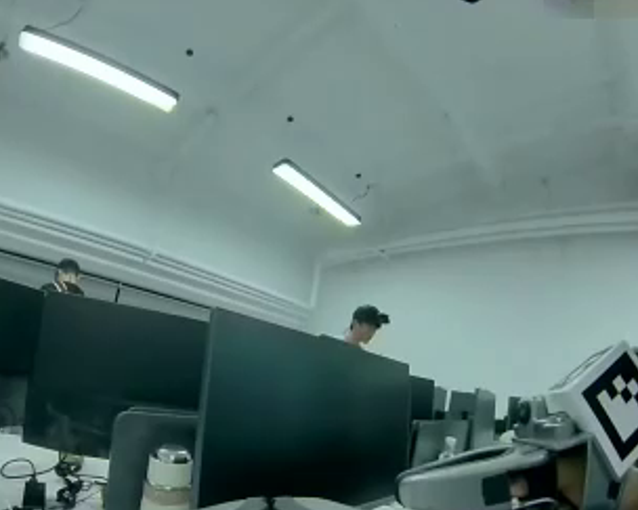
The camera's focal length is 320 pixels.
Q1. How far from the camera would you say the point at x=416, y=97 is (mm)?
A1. 2753 millimetres.

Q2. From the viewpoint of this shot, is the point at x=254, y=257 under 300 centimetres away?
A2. No.

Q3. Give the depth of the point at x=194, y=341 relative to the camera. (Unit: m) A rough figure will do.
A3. 0.71 metres.

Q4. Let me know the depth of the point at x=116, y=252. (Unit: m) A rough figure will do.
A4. 2.81 metres.

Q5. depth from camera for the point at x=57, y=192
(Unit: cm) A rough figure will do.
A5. 250 centimetres.

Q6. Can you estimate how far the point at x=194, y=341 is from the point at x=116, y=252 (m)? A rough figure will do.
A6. 2.71 metres.

